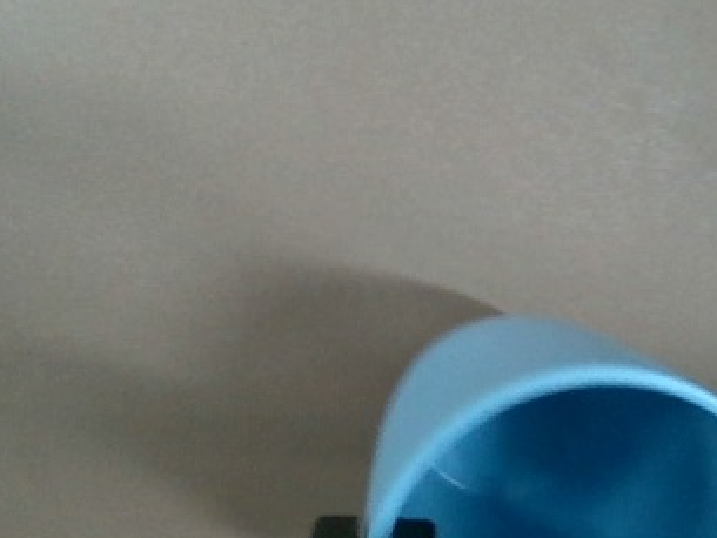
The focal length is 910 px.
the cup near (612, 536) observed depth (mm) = 215
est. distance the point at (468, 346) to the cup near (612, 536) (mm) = 57
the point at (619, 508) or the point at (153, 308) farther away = point at (153, 308)
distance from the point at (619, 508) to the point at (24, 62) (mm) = 190
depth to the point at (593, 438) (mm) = 233
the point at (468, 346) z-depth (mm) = 223
